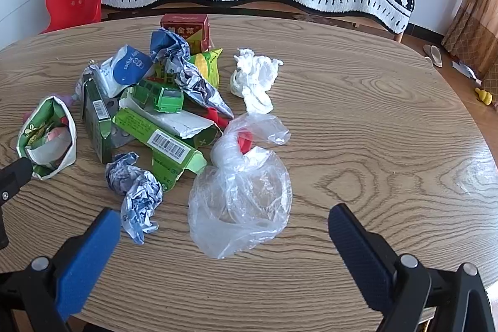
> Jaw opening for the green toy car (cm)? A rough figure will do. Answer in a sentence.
The width of the green toy car is 3 centimeters.
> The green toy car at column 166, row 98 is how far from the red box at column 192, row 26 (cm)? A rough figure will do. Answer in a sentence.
The red box at column 192, row 26 and the green toy car at column 166, row 98 sit about 10 centimeters from each other.
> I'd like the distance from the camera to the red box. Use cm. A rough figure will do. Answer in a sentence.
The depth of the red box is 28 centimeters.
